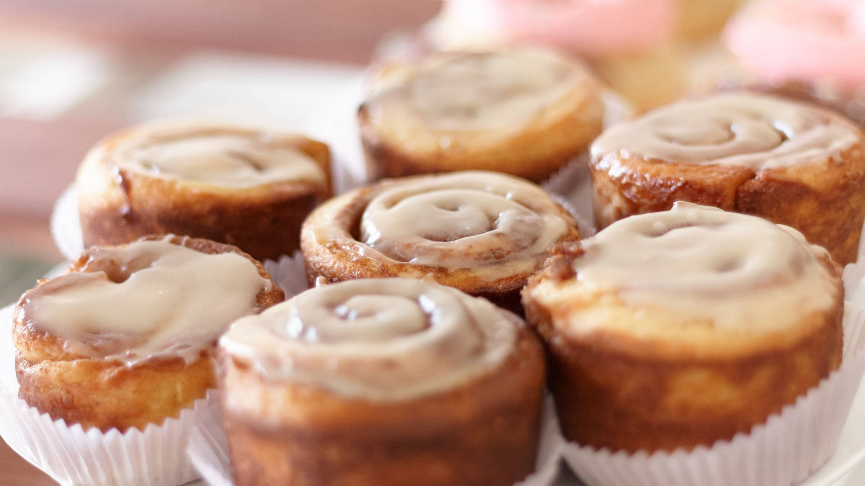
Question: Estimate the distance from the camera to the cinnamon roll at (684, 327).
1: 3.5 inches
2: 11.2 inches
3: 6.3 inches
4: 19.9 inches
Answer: 2: 11.2 inches

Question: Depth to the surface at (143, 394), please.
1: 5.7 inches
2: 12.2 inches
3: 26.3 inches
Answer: 2: 12.2 inches

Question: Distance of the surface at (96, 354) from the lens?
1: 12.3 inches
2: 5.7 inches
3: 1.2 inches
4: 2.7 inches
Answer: 1: 12.3 inches

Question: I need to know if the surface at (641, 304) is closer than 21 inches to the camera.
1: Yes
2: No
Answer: 1: Yes

